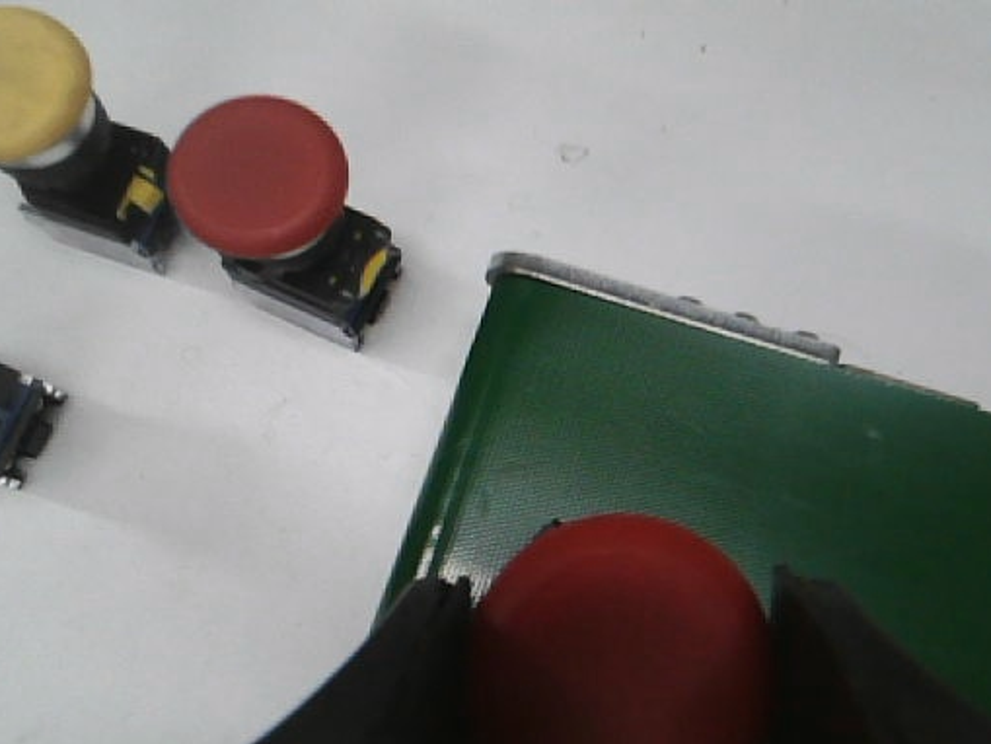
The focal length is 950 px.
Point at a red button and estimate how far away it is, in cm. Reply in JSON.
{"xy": [618, 682], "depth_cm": 11.5}
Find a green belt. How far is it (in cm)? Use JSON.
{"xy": [925, 565], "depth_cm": 20.3}
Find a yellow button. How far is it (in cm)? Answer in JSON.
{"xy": [34, 82], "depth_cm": 20.7}
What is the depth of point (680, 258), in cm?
29.0
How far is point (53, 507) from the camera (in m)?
0.261
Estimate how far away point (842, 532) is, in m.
0.204
